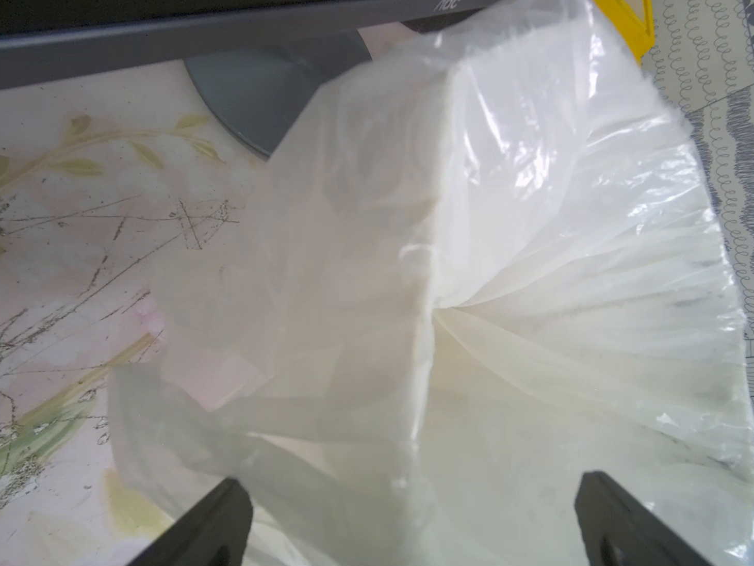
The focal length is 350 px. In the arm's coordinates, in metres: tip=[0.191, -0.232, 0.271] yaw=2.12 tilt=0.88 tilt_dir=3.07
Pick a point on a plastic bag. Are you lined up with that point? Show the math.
Plastic bag: at (457, 327)
Where the gripper would land, going straight down: (246, 415)
Gap right in the picture ≈ 0.133 m
Gap up in the picture ≈ 0.068 m
Picture right, in the arm's axes = (cos(yaw), sin(yaw)) = (cos(2.12), sin(2.12)) = (-0.522, 0.853)
Picture up, in the arm's axes = (-sin(yaw), cos(yaw)) = (-0.853, -0.522)
Move = gap right × picture right + gap up × picture up = 0.133 × (-0.522, 0.853) + 0.068 × (-0.853, -0.522) = (-0.127, 0.078) m
New position = tip + move = (0.191, -0.232) + (-0.127, 0.078) = (0.064, -0.154) m
Distance to move = √((-0.127)² + 0.078²) = 0.149 m
Lined up (within 0.02 m)? 0.149 ≥ 0.02, so no
